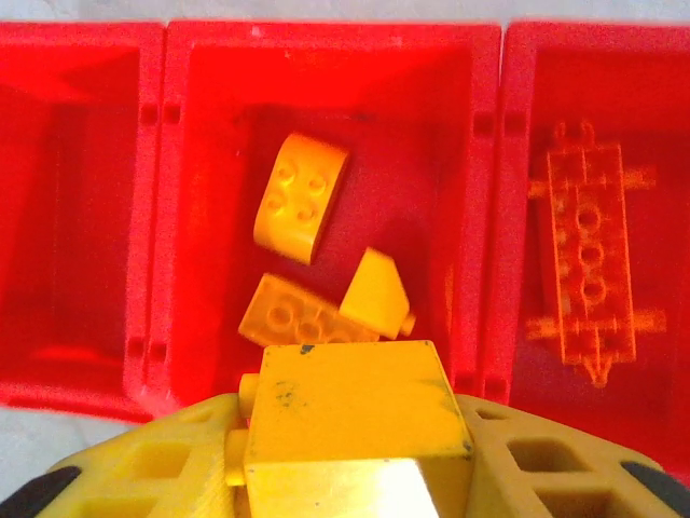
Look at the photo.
Query: Is the yellow brick at pixel (350, 405) nearer the camera than pixel (246, 251) is? Return a boolean.
Result: true
Query: Say the depth of pixel (536, 22).
Result: 5.4 in
Query: Find the depth of pixel (96, 381).
Result: 8.4 in
Query: From the camera's point of view, how much farther is pixel (262, 168) than pixel (594, 84)?
Result: 2.8 in
